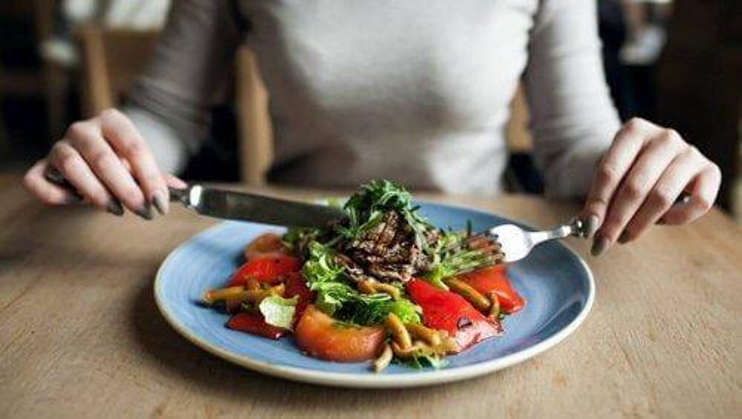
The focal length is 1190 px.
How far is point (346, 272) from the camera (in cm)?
72.3
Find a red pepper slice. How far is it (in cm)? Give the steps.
Pixel: (451, 314)
Edges: (407, 286), (491, 336)
Size in the image = sqrt((491 - 407)**2 + (336 - 286)**2) = 98 px
Physical size ~ 5.6 cm
Distance = focal length * physical size / size in the image = 1190 * 5.6 / 98 = 68.0 cm
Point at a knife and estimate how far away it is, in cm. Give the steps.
Pixel: (241, 204)
Edges: (45, 174), (342, 219)
Size in the image = sqrt((342 - 45)**2 + (219 - 174)**2) = 300 px
Physical size ~ 20.1 cm
Distance = focal length * physical size / size in the image = 1190 * 20.1 / 300 = 79.7 cm
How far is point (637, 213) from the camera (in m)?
0.770
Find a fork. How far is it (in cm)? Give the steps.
Pixel: (527, 241)
Edges: (478, 245), (689, 201)
Size in the image = sqrt((689 - 478)**2 + (245 - 201)**2) = 216 px
Physical size ~ 13.9 cm
Distance = focal length * physical size / size in the image = 1190 * 13.9 / 216 = 76.6 cm
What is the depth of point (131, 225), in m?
0.881
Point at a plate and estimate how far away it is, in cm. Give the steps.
Pixel: (520, 339)
Edges: (158, 306), (588, 309)
Size in the image = sqrt((588 - 158)**2 + (309 - 306)**2) = 430 px
Physical size ~ 25.7 cm
Distance = focal length * physical size / size in the image = 1190 * 25.7 / 430 = 71.1 cm
